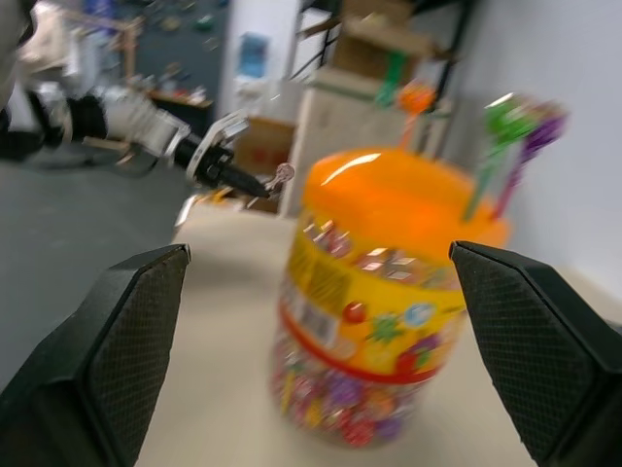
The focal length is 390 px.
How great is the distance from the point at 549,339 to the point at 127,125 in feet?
1.581

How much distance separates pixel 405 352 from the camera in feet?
0.869

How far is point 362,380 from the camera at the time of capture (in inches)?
10.91

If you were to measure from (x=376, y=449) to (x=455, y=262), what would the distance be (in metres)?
0.270

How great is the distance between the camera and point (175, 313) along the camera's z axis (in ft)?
0.302

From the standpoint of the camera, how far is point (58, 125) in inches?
16.43

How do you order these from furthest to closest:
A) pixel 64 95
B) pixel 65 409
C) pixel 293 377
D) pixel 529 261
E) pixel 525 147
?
pixel 64 95
pixel 293 377
pixel 525 147
pixel 529 261
pixel 65 409

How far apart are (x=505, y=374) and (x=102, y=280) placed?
83mm

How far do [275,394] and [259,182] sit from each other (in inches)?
10.47

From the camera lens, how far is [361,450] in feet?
1.015

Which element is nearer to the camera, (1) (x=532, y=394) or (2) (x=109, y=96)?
(1) (x=532, y=394)

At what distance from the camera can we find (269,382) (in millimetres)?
371

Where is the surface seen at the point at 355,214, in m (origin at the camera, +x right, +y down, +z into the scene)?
(0.032, -0.012, 0.247)

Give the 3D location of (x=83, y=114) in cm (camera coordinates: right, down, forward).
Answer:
(-25.1, -13.3, 42.7)

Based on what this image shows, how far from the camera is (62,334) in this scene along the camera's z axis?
6.2cm

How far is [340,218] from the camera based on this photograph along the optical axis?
257 millimetres

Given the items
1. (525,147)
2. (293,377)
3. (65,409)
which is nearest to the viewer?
(65,409)

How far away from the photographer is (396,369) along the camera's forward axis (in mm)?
270

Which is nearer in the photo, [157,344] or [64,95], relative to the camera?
[157,344]

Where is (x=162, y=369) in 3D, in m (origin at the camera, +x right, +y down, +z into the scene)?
(-0.031, 0.030, 0.083)

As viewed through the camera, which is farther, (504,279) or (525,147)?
(525,147)
